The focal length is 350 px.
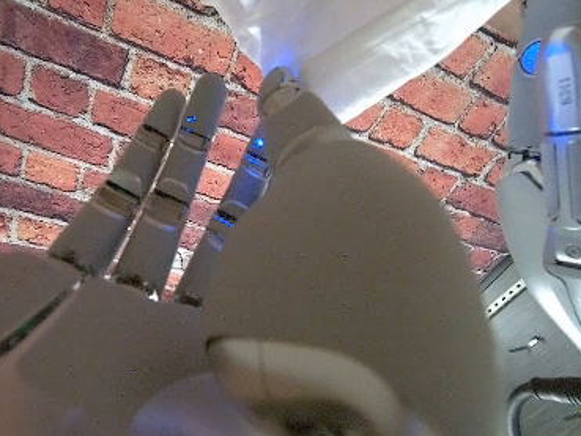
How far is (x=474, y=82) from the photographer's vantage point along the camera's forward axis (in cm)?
69.3

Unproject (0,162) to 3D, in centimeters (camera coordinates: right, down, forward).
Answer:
(-48.8, -8.7, 50.6)

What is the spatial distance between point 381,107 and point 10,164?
25.68 inches

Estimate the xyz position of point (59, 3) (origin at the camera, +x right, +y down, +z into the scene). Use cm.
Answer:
(-31.2, -27.0, 42.2)

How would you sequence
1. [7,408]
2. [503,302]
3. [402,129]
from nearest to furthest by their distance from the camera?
[7,408] < [402,129] < [503,302]

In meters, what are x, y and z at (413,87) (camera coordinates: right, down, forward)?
(0.202, -0.208, 0.661)

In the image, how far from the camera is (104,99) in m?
0.50

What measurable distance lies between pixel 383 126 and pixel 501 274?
0.62 meters

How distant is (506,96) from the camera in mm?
731

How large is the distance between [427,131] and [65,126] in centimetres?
64.6

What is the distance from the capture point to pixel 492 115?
2.443 ft

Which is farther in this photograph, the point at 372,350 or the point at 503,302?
the point at 503,302

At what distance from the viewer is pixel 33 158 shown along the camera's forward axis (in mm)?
518

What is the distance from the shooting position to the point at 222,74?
0.54 metres

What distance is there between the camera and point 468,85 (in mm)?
693

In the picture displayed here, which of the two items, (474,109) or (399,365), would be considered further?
(474,109)

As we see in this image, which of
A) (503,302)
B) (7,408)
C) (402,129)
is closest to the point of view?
(7,408)

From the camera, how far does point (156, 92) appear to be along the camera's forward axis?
521 millimetres

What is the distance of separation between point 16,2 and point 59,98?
123 millimetres

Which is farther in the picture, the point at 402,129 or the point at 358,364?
the point at 402,129

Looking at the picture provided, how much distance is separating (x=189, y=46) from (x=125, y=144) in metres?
0.18

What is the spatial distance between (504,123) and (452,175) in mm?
119

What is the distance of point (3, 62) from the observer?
0.43 metres
